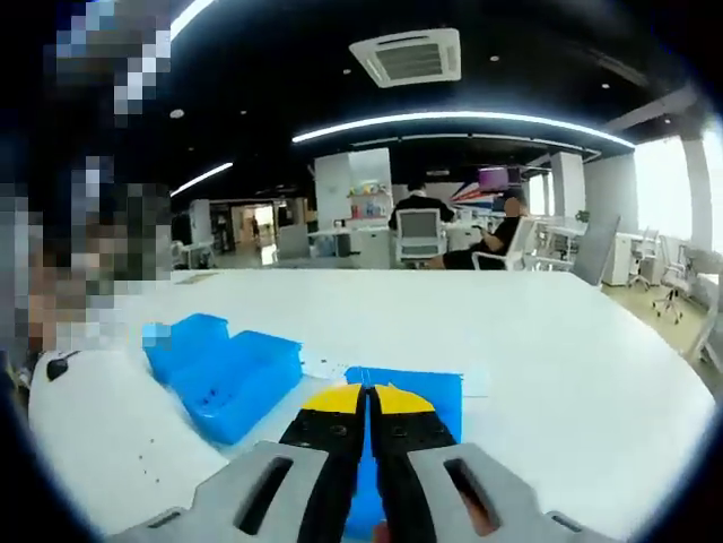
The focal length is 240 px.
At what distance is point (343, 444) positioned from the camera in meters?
0.06

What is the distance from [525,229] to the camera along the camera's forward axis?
153.8cm

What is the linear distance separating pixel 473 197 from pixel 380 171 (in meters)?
2.27

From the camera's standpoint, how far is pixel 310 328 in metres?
0.47

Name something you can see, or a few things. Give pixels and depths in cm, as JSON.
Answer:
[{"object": "bin", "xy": [424, 390], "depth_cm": 23.1}]

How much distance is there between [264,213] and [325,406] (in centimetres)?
486.1

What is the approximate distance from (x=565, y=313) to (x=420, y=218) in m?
2.03

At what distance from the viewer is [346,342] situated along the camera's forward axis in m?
0.41

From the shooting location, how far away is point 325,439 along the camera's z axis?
0.207ft

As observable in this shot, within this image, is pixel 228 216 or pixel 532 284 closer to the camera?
pixel 532 284

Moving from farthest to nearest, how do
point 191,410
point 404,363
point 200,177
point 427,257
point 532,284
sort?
point 200,177, point 427,257, point 532,284, point 404,363, point 191,410

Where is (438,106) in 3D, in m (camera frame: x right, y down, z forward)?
(1.027, -2.352, 2.681)

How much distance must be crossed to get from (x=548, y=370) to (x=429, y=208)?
2203 millimetres

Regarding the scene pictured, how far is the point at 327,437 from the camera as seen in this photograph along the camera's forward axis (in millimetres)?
64

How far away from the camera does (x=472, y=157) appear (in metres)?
4.47

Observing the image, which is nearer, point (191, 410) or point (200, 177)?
point (191, 410)

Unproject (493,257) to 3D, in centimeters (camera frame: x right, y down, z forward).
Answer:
(100.3, -12.6, 170.7)

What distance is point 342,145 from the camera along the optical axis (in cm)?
440.7
